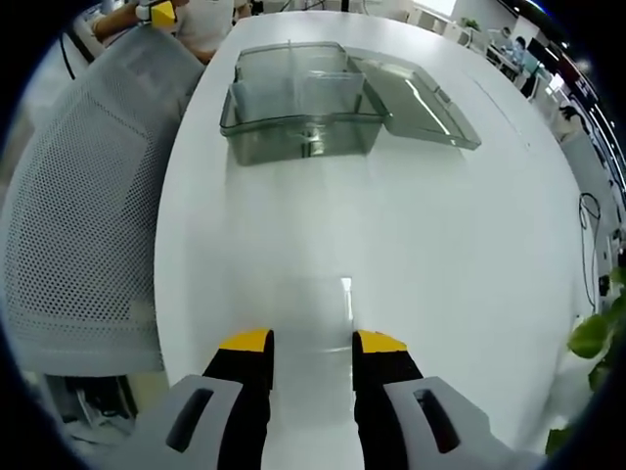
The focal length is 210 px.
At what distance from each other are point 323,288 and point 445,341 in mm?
103

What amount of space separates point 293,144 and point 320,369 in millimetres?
155

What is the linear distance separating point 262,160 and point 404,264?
0.433 ft

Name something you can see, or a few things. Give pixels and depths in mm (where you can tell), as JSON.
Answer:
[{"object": "box", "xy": [298, 103], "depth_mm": 175}, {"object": "mesh chair", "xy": [88, 196]}]

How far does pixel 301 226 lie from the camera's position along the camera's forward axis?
0.14m

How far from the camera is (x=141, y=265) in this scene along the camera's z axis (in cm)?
12.8

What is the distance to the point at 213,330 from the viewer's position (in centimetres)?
11.8

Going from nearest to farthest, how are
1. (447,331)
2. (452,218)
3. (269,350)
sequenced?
(269,350) < (447,331) < (452,218)

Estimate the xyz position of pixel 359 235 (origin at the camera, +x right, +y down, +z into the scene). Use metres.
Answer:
(0.032, -0.003, 0.140)

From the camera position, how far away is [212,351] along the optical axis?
11.4cm

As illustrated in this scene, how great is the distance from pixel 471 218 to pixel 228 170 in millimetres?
218

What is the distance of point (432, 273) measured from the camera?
133mm

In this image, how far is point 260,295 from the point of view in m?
0.13

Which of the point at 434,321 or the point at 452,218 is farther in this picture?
the point at 452,218

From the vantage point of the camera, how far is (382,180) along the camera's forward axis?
15.5 cm

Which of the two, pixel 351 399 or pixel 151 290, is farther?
pixel 151 290

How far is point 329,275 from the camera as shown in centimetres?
13.2

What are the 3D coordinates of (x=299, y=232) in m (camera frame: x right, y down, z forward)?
(-0.009, -0.005, 0.140)
